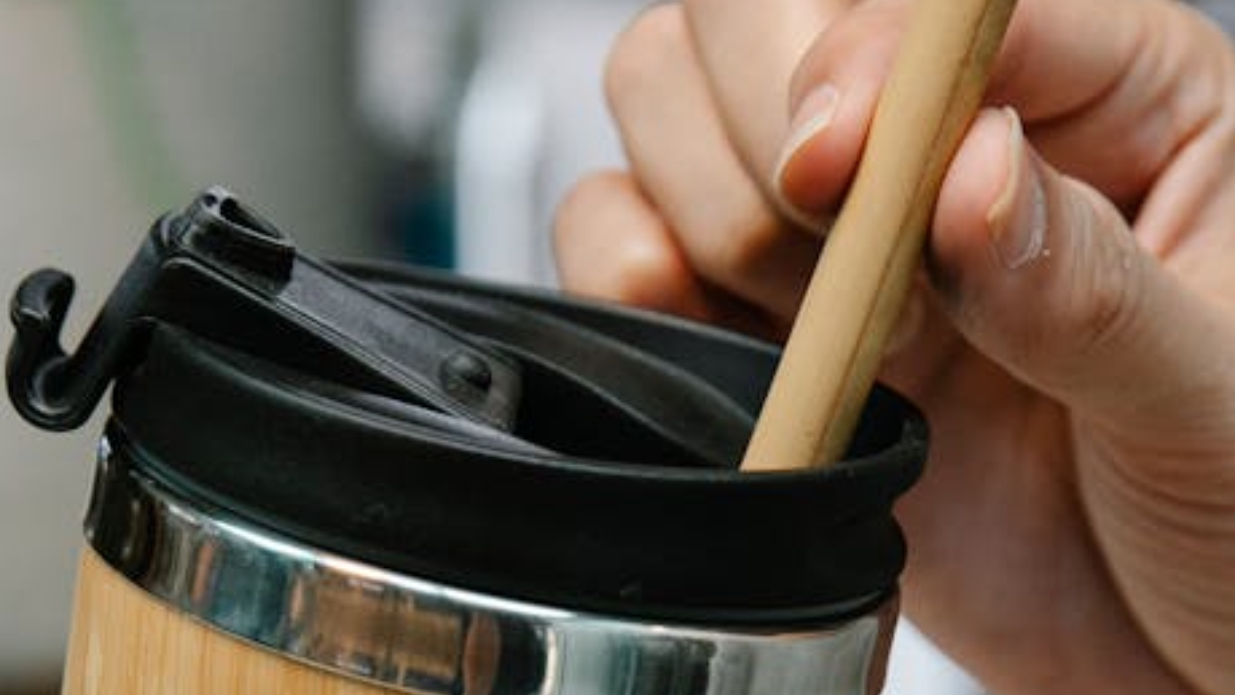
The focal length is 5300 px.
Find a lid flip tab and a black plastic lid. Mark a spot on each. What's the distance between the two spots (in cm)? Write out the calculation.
Lid flip tab: pixel (248, 315), depth ≈ 56.5 cm
Black plastic lid: pixel (471, 430), depth ≈ 55.5 cm
Gap across the image ≈ 2.7 cm
Depth gap = 56.5 − 55.5 = 1.0 cm
Straight-line distance = √(gap across the image² + depth gap²) = √(2.7² + 1.0²) = 2.9 cm
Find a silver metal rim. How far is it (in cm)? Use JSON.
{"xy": [473, 626], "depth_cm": 54.2}
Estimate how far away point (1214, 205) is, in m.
0.74
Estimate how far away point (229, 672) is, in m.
0.56
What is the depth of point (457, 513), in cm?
54.3
